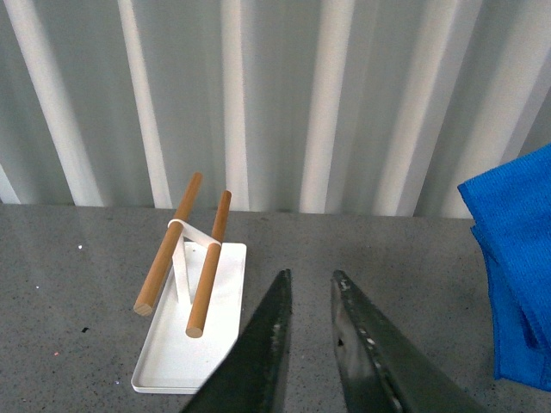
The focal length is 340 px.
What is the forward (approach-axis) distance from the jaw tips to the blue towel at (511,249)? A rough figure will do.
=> 13 cm.
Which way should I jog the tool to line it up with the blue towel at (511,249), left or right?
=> For the blue towel at (511,249), it's right.
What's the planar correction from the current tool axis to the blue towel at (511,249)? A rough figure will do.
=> The gripper should go 17 cm to the right and 9 cm down.
